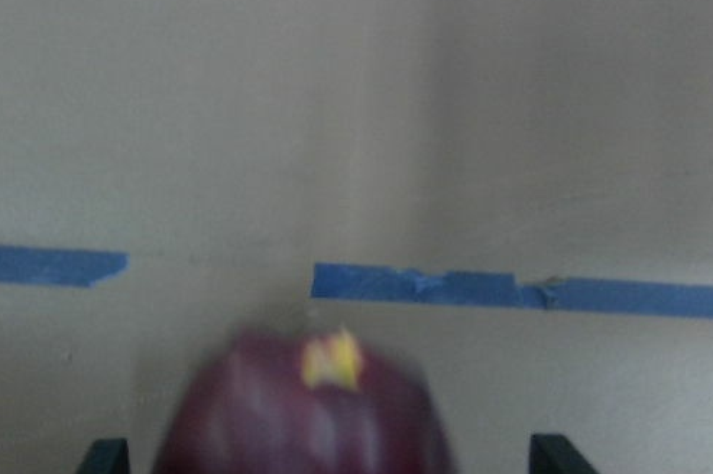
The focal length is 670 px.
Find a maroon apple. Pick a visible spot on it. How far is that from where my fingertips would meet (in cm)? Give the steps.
Where the fingertips would meet: at (324, 452), depth ≈ 16.0 cm
Maroon apple: at (305, 448), depth ≈ 16.6 cm
Ahead = object depth − fingertip depth = 16.6 − 16.0 = 0.6 cm
Right of the fingertips ≈ -0.4 cm
Down from the fingertips ≈ 0.1 cm
Total distance = √(ahead² + right² + down²) = √(0.6² + (-0.4)² + 0.1²) = 0.7 cm
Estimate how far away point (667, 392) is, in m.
0.202
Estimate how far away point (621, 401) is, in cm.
20.0
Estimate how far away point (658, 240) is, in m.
0.199
